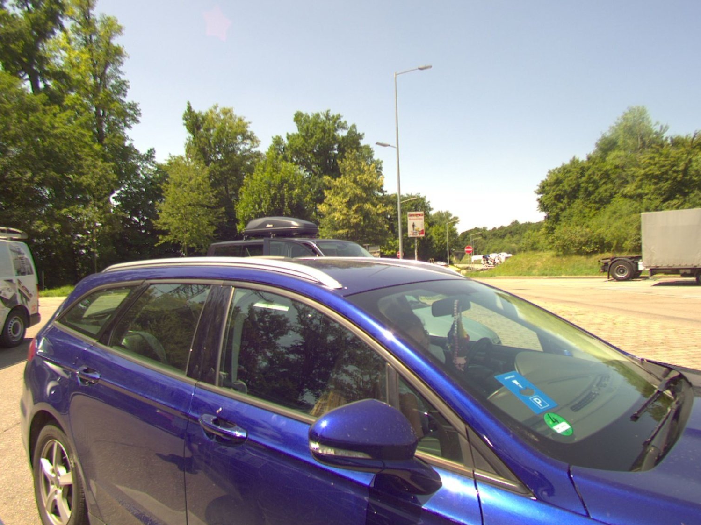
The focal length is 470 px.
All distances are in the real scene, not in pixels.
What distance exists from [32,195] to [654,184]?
1743 inches

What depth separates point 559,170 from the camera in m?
51.0

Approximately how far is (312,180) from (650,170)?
4265cm

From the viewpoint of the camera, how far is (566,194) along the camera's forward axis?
4710cm

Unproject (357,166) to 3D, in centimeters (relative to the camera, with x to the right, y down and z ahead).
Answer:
(38, -498, 2479)

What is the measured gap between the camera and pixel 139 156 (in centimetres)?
4216

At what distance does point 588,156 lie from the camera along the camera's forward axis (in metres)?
50.4

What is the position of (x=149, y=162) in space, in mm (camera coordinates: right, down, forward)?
(-18664, -9064, 42287)

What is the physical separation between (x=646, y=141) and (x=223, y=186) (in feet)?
128

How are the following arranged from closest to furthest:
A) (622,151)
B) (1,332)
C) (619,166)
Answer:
(1,332), (622,151), (619,166)

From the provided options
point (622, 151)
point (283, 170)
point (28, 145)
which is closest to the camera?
point (28, 145)

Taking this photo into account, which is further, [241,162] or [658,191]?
[241,162]

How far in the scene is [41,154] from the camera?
94.4 ft

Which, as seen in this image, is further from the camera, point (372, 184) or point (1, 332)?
point (372, 184)

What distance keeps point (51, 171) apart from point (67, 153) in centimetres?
291

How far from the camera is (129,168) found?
3919cm

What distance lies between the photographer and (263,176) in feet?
115

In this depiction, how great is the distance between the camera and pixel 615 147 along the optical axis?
1938 inches

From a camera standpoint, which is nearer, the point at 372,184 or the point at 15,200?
the point at 372,184

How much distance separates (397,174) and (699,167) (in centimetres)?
2460

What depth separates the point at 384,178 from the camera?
2434 cm

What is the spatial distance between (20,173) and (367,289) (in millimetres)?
28806

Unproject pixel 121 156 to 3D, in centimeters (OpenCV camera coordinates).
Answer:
(-1803, -811, 3579)
